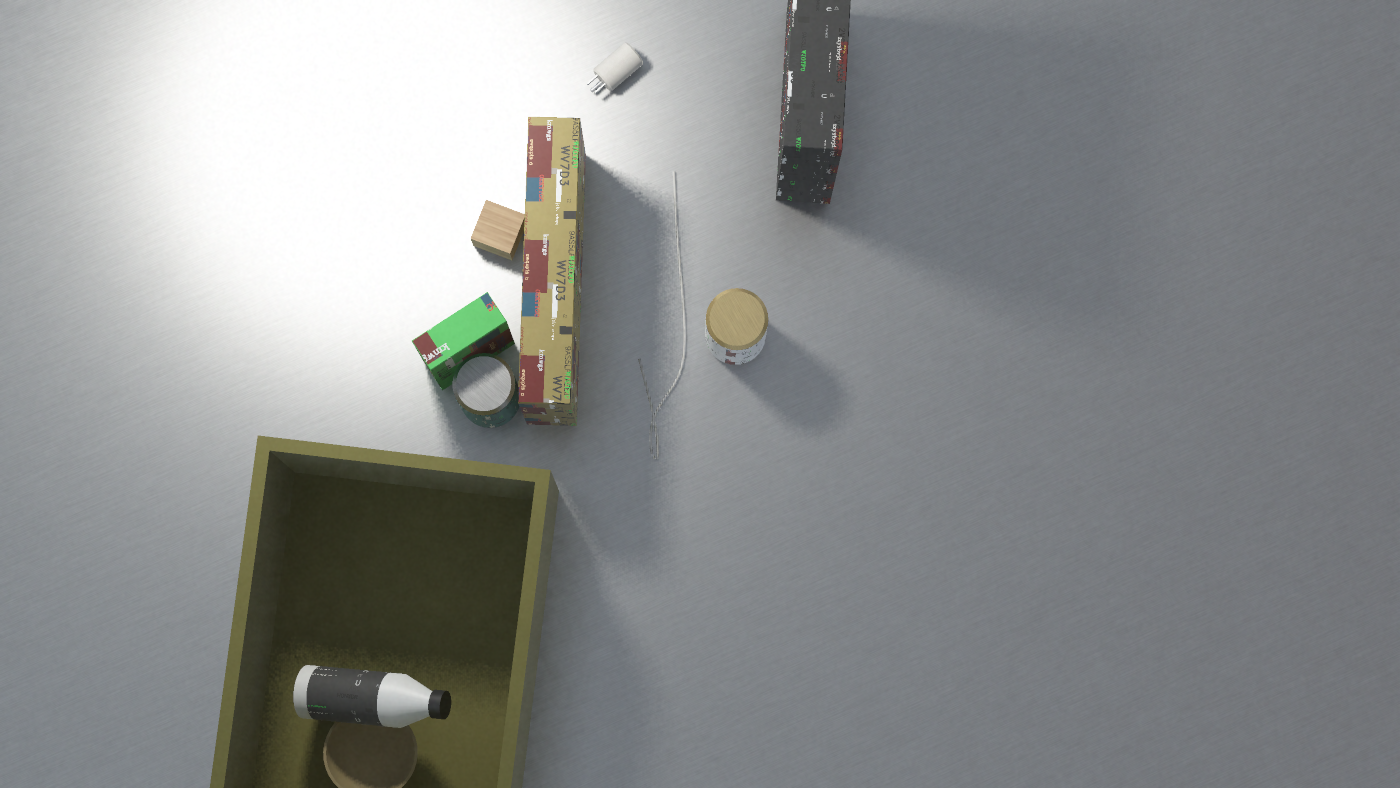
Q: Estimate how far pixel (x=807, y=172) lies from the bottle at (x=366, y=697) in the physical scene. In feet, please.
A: roughly 2.3 ft
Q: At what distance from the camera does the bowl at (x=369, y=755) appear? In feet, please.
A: roughly 11.4 ft
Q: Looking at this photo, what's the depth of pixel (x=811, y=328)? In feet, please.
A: roughly 11.7 ft
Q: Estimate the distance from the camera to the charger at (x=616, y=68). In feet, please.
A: roughly 11.7 ft
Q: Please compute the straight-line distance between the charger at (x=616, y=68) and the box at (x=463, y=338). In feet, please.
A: roughly 1.2 ft
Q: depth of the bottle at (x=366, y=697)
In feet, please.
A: roughly 11.1 ft
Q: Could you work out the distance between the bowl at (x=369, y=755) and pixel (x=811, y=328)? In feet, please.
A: roughly 2.2 ft
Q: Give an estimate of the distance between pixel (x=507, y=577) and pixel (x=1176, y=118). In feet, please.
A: roughly 2.9 ft
